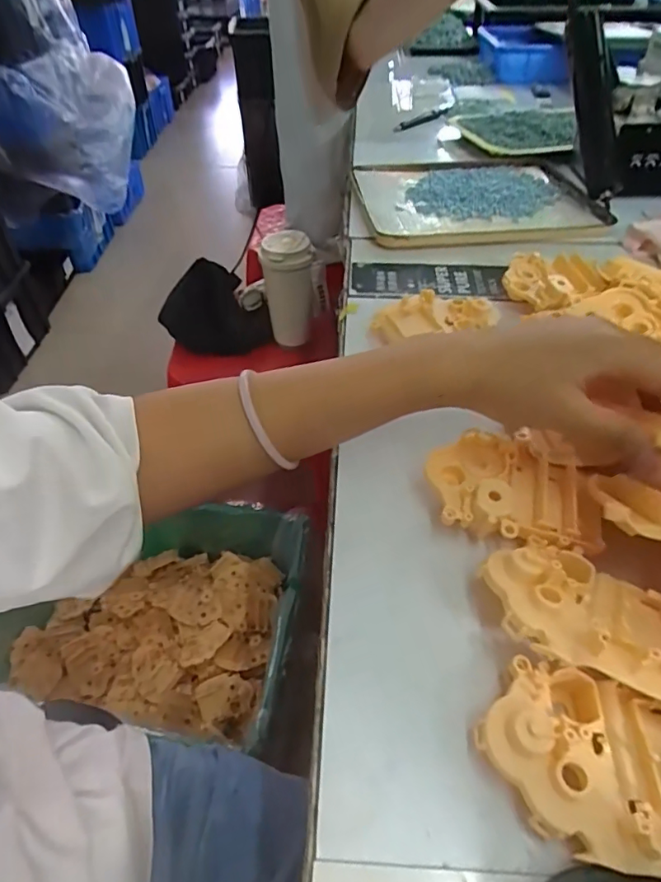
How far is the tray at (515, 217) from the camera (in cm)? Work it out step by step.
Edges: (368, 230), (612, 224)
Actual size ~ 28.2 cm
Apparent size = sqrt((612 - 368)**2 + (230 - 224)**2) = 244 px
Focal length ~ 520 px
Distance = focal length * actual size / apparent size = 520 * 28.2 / 244 = 60.1 cm
